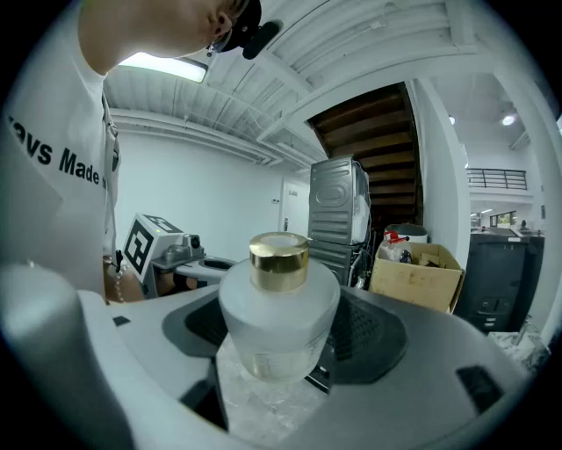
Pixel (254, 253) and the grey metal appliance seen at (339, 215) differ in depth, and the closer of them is pixel (254, 253).
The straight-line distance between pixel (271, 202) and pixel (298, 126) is 5.3 feet.
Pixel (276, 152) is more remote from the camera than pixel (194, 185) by 1.6 feet.
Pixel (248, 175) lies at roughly 8.1 feet from the camera.
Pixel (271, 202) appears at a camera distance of 9.3 feet.
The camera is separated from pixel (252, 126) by 6.1 feet.
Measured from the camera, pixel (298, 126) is 5.1 feet away.
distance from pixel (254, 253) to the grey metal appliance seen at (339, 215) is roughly 4.0 feet
